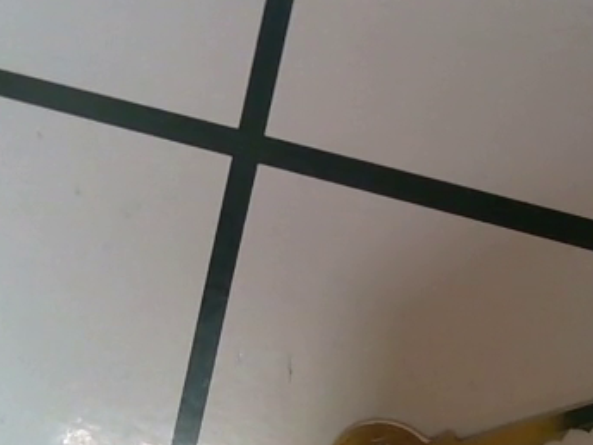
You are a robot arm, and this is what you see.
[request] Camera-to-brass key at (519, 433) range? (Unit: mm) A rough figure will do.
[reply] 91
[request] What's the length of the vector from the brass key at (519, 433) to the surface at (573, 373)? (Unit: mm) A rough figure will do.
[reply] 11
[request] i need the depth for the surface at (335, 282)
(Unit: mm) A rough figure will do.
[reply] 96
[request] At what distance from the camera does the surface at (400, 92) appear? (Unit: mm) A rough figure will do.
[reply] 91
